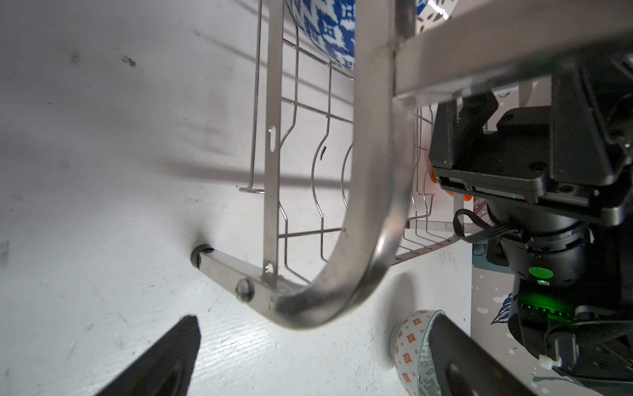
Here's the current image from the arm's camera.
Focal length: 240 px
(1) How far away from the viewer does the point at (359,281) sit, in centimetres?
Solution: 6.2 centimetres
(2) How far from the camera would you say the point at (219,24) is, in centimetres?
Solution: 17.2 centimetres
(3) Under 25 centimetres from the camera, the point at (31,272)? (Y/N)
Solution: Y
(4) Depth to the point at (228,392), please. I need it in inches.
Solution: 7.5 inches
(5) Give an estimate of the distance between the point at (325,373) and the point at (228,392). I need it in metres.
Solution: 0.117 metres
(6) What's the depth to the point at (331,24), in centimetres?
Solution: 12.3 centimetres
